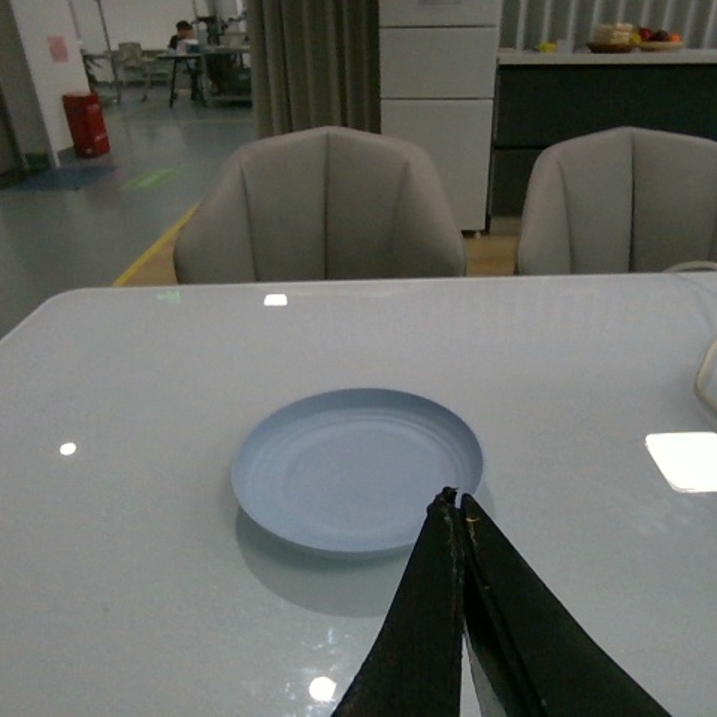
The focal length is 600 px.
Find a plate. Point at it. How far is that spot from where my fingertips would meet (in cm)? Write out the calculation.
Where the fingertips would meet: at (436, 492), depth ≈ 10.2 cm
Plate: at (339, 474), depth ≈ 48.5 cm
Ahead = object depth - fingertip depth = 48.5 - 10.2 = 38.3 cm
Right of the fingertips ≈ -4.5 cm
Down from the fingertips ≈ 6.6 cm
Straight-line distance = √(ahead² + right² + down²) = √(38.3² + (-4.5)² + 6.6²) = 39.1 cm
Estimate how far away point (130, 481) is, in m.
0.487
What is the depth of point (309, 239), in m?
1.044
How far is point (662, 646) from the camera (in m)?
0.353
